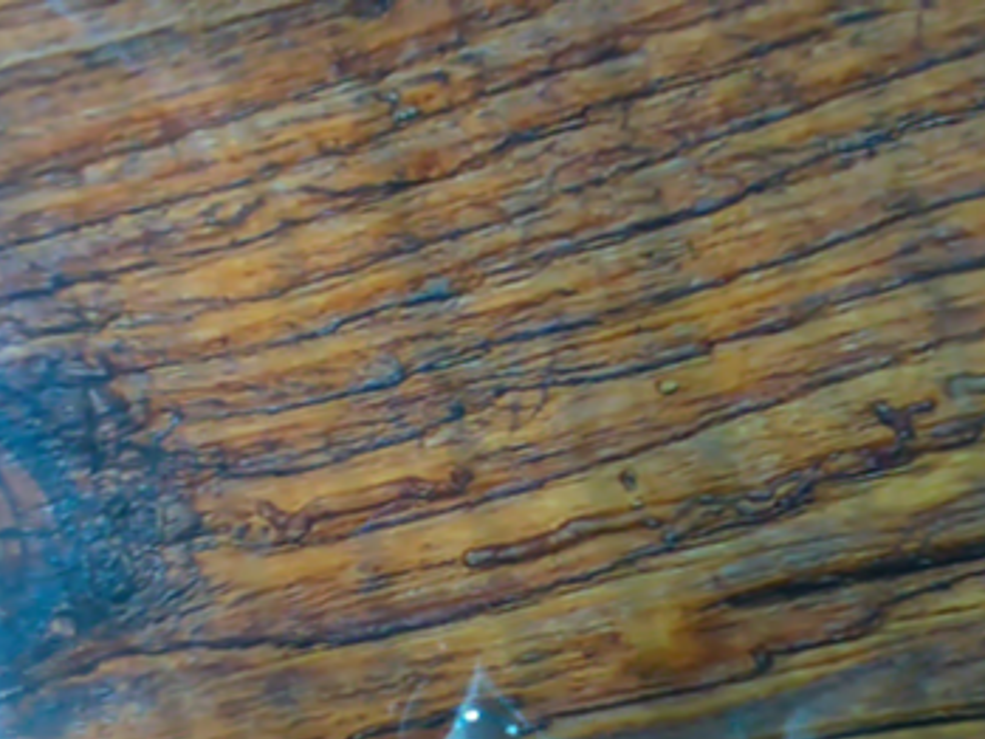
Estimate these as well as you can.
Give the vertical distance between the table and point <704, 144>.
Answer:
Relative to the table, the height of point <704, 144> is 0.000 m.
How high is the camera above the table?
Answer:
The lens's height over the table is 0.424 m.
